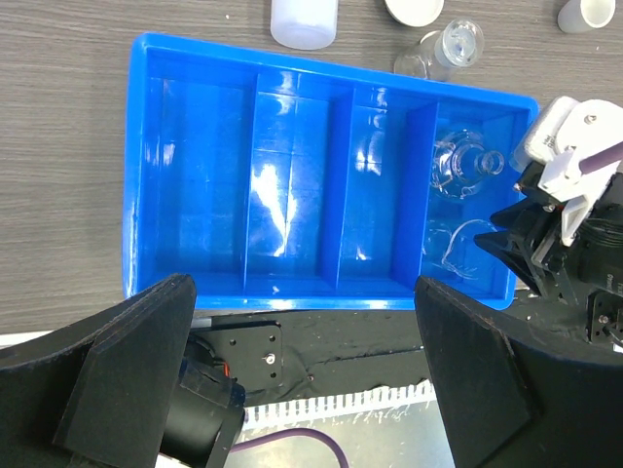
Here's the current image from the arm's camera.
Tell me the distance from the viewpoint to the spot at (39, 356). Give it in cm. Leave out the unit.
7.0
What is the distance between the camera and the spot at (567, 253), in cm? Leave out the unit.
24.1
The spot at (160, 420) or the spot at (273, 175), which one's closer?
spot at (160, 420)
